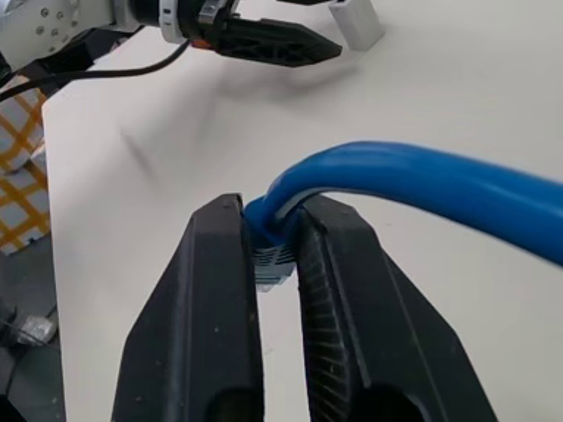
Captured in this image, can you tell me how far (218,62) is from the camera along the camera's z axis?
1.490ft

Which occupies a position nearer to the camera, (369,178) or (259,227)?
(369,178)

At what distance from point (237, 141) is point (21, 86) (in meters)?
0.15

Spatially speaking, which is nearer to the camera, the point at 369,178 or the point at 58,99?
the point at 369,178

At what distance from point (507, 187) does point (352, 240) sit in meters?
0.03

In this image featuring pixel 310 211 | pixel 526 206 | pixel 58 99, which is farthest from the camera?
pixel 58 99

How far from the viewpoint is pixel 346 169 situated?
6.6 centimetres

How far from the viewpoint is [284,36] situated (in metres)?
0.34

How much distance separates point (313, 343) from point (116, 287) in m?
0.27

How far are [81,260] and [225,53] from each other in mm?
162

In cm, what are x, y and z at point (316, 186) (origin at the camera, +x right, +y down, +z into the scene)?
(0.4, -0.3, 7.2)

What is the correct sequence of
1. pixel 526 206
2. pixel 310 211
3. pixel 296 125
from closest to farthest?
1. pixel 526 206
2. pixel 310 211
3. pixel 296 125

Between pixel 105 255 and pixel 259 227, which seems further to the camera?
pixel 105 255

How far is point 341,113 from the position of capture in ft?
1.07

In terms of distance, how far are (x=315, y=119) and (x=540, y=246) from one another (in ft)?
0.93

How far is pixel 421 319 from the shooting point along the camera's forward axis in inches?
2.78

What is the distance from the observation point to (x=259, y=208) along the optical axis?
0.09 meters

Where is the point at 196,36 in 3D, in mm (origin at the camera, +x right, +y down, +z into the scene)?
(-54, -111, 358)

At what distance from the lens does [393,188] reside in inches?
2.51

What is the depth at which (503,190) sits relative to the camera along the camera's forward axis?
5.6 centimetres

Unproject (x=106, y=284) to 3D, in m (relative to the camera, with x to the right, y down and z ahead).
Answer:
(-0.102, 0.043, 0.333)

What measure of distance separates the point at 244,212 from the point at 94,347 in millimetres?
240

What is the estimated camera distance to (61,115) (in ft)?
1.92
